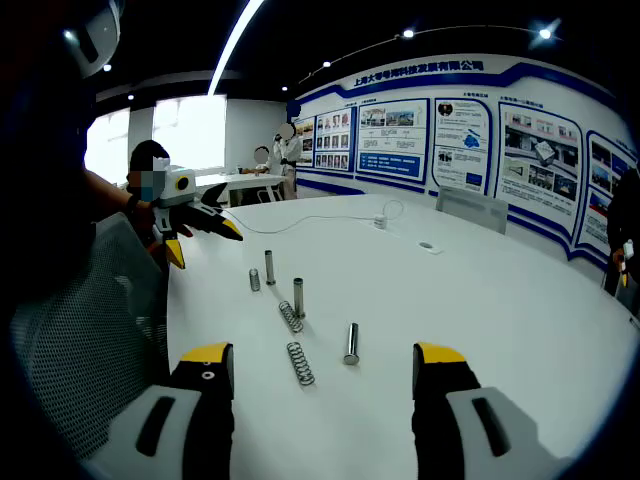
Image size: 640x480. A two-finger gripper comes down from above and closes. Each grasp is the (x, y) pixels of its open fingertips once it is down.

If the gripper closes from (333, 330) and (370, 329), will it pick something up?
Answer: Yes

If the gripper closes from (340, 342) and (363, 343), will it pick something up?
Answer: Yes

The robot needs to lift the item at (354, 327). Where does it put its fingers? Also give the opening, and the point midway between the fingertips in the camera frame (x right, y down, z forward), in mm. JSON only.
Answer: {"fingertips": [[337, 342], [366, 344]], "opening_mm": 35, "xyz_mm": [33, 113, 227]}

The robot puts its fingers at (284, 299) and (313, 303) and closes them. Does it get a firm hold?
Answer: Yes

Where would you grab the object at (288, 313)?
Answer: [[282, 297], [313, 306]]

